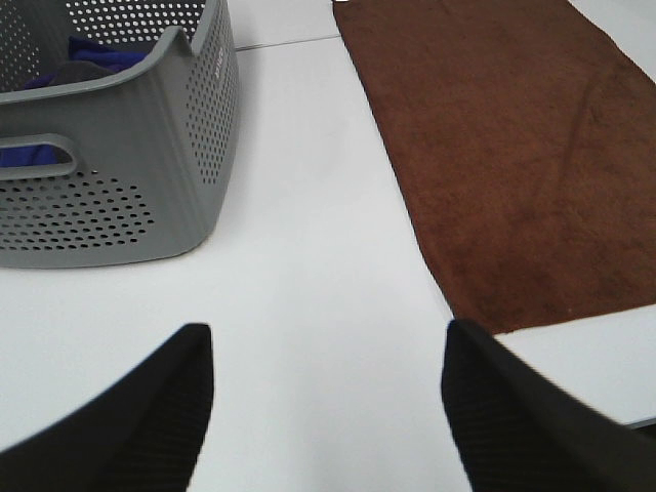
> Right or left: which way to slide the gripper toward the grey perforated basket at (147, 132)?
left
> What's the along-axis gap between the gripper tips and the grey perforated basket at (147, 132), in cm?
25.4
